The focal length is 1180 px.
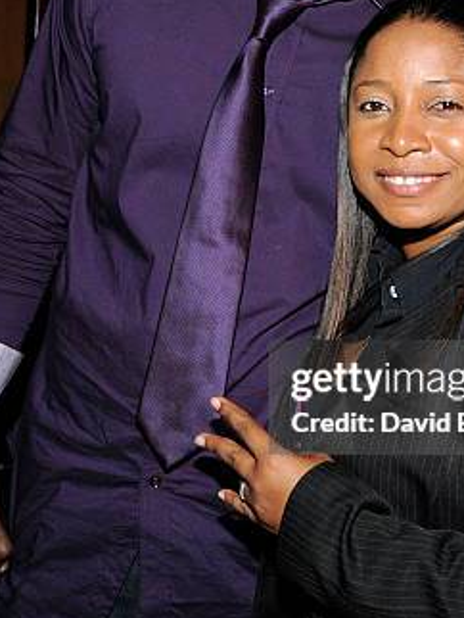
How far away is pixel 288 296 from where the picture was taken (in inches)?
59.2

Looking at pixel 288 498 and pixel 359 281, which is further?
pixel 359 281

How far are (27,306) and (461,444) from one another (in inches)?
30.7

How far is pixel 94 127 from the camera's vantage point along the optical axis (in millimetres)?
1632

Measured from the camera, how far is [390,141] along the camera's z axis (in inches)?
47.2

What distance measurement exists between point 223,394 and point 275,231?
22 centimetres

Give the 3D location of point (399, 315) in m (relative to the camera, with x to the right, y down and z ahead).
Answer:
(0.18, 0.01, 1.25)

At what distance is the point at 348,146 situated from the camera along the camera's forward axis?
1315mm

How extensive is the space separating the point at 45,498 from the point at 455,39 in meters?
0.81

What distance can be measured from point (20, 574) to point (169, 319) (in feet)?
1.37

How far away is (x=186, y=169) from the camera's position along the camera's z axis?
1517mm

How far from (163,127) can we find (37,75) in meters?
0.25

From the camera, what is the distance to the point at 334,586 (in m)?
1.12

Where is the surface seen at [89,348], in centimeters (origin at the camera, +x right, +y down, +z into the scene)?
(-19, 5, 157)

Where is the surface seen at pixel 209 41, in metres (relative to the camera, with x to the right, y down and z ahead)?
(-0.03, -0.35, 1.54)

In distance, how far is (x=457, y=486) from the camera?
44.1 inches

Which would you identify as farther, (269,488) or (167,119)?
(167,119)

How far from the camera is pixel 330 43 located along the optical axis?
153 centimetres

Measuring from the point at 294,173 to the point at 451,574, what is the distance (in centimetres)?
62

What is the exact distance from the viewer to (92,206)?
1.59 metres
